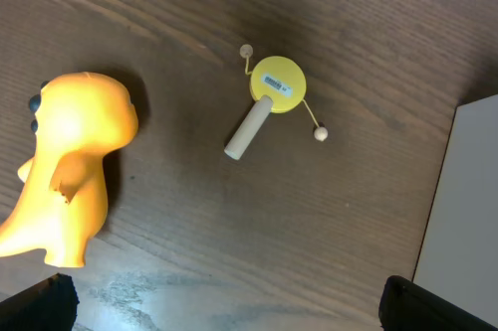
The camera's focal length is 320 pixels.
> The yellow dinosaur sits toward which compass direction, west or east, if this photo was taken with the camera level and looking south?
east
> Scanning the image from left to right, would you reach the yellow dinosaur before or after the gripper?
before
